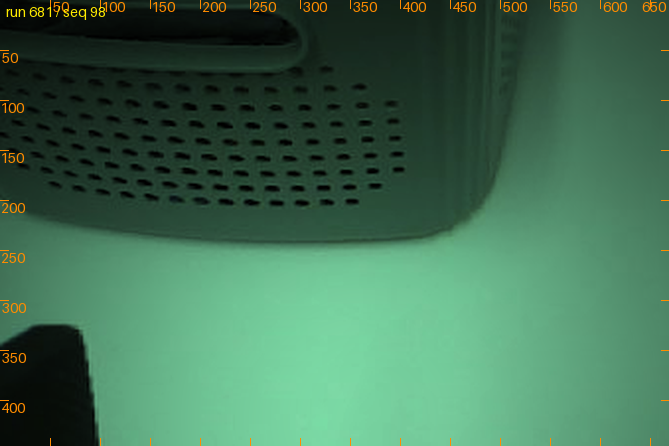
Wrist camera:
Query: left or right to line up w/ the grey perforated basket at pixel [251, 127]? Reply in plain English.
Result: Left, no doubt.
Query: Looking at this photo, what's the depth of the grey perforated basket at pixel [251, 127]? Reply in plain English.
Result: The depth is 35.9 cm.
